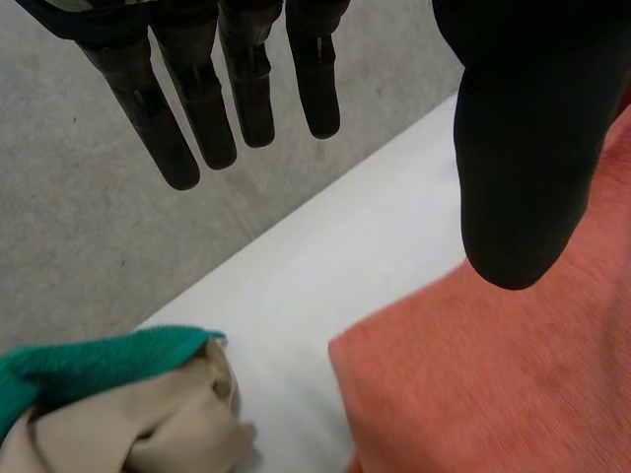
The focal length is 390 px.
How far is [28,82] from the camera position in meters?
0.51

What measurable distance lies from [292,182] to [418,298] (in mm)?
472

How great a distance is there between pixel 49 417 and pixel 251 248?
17.47 inches

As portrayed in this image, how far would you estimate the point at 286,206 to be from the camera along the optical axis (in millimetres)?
761

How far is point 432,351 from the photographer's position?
0.28 m

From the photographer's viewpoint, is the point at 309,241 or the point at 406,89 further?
the point at 406,89

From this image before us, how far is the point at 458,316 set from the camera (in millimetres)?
295

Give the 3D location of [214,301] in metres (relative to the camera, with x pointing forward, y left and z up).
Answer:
(0.558, 0.147, -0.089)

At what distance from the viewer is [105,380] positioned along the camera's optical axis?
27.8 centimetres

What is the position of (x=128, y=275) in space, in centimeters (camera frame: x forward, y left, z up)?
(61.7, 30.1, -5.7)

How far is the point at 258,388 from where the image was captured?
344 millimetres

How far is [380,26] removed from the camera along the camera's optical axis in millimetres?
818

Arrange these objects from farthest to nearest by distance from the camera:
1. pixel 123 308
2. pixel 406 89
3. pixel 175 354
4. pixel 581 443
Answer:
1. pixel 406 89
2. pixel 123 308
3. pixel 175 354
4. pixel 581 443

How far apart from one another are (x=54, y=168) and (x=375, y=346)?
51.2cm

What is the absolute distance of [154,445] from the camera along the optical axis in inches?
8.98

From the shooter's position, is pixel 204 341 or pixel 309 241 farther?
pixel 309 241

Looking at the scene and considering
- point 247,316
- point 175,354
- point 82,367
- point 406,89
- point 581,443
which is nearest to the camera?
point 581,443

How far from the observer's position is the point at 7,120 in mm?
508

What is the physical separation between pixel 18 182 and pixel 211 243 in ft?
0.94

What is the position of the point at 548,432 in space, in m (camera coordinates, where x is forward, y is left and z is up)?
(0.194, -0.118, -0.098)

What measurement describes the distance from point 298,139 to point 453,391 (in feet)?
1.97

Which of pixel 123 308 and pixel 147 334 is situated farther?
pixel 123 308

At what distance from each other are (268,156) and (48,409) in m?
0.55
